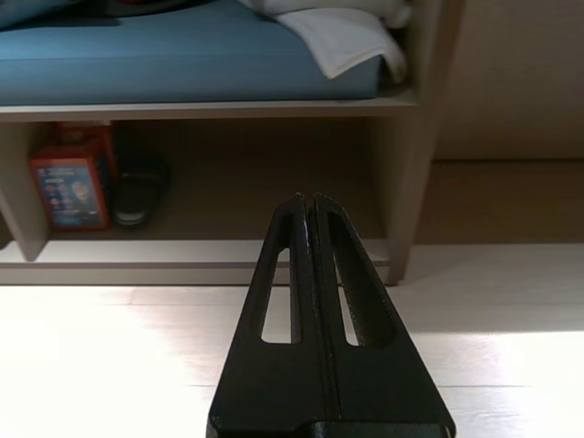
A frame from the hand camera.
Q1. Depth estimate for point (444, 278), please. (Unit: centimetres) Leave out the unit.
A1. 104.8

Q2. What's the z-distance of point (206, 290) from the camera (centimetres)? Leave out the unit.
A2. 101.0

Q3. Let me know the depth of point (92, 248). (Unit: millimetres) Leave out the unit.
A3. 1001

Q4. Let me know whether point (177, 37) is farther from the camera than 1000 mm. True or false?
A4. False

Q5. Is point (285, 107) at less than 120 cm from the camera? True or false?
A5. True

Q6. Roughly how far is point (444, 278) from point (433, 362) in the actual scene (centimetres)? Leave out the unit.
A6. 23.2

